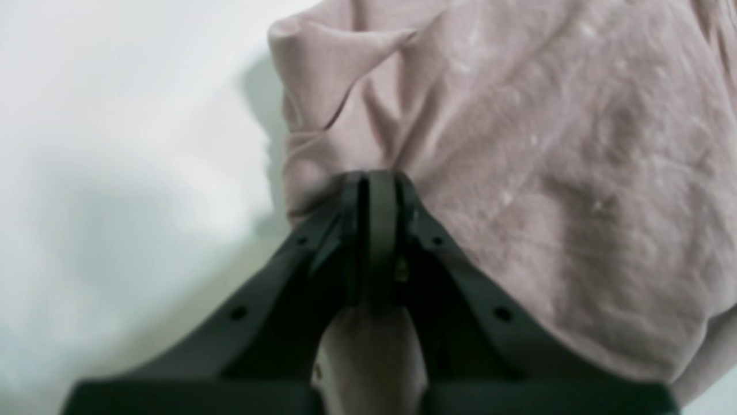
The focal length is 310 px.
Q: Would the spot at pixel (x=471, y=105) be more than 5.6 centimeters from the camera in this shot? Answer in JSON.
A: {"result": true}
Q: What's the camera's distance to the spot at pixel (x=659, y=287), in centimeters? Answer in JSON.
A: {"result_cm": 12.6}
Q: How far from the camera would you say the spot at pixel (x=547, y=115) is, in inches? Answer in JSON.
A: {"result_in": 5.2}
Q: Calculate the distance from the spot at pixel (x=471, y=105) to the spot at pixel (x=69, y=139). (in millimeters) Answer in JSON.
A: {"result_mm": 169}
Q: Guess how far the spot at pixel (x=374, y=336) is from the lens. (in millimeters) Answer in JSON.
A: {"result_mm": 106}
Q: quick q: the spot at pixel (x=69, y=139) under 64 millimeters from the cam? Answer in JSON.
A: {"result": false}
